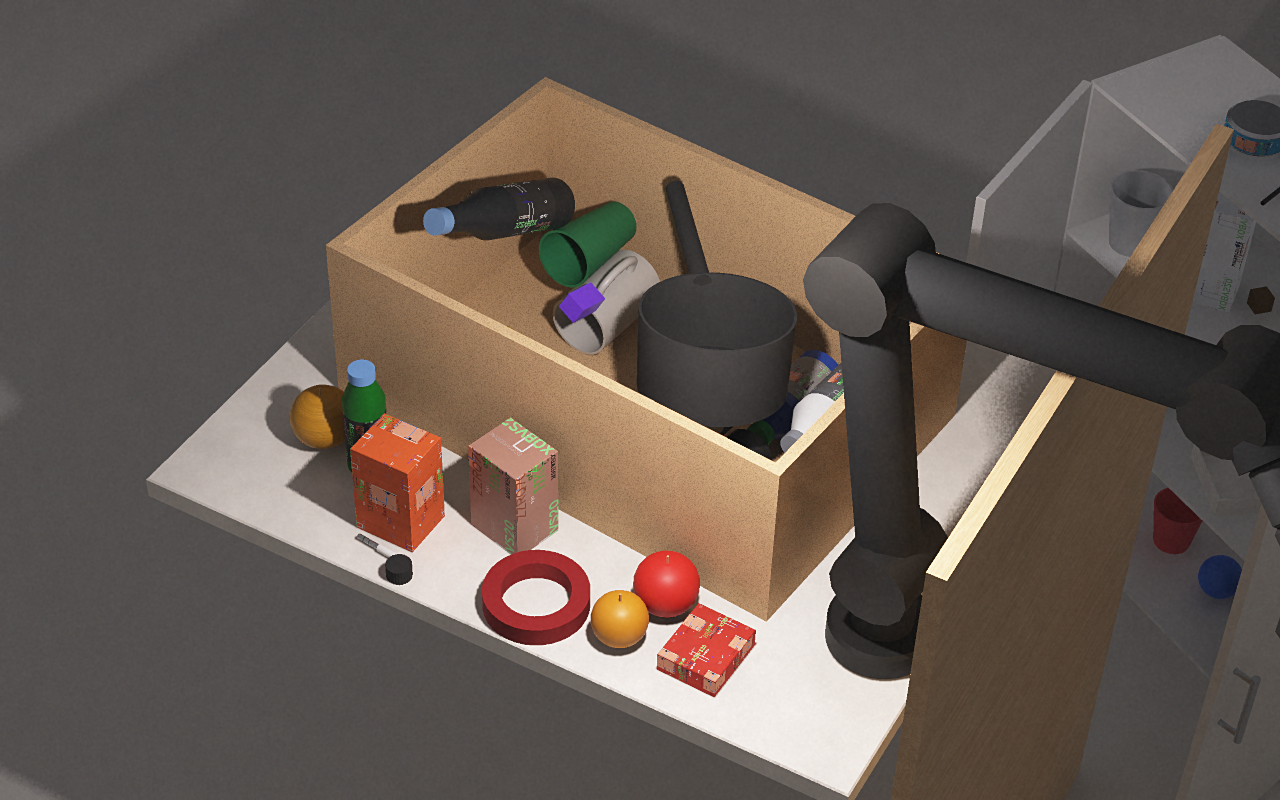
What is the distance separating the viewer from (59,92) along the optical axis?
4457 mm

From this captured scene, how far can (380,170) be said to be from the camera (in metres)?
4.306

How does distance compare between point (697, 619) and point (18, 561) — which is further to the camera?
point (18, 561)

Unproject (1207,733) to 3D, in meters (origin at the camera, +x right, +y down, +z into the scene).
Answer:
(0.712, 0.418, 2.967)

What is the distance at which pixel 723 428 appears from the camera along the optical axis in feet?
8.537

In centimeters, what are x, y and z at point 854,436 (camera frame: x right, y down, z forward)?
(20.8, 3.5, 229.4)

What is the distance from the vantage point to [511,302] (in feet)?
9.460

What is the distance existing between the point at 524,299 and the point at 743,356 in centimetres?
49.8

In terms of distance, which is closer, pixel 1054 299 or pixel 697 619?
pixel 1054 299

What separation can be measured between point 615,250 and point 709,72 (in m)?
1.792

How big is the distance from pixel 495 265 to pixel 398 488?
0.484m

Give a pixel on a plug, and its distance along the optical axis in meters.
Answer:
(377, 546), 2.575 meters

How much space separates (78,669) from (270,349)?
72.7 centimetres

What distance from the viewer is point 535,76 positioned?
14.861ft

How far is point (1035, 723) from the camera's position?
9.260ft

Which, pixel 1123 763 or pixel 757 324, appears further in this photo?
pixel 1123 763

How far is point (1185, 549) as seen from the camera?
3.640 meters

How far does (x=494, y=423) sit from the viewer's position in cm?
261.5
